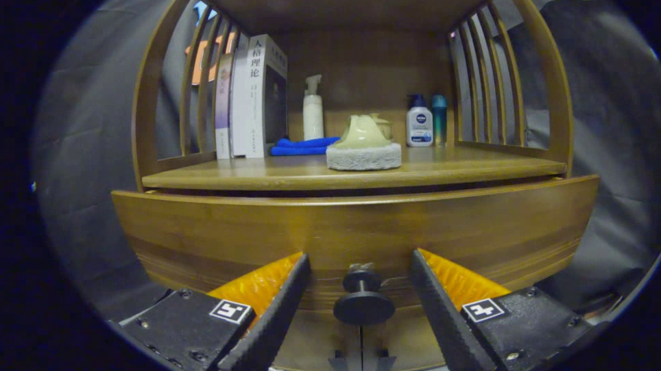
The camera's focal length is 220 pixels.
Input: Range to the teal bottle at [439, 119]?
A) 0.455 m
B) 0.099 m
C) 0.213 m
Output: A
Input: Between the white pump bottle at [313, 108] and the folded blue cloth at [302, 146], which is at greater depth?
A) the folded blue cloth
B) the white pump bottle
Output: B
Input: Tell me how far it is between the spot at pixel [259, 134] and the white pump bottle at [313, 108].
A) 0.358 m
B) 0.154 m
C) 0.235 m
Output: B
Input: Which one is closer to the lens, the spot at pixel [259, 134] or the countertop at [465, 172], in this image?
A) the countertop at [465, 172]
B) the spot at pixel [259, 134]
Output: A
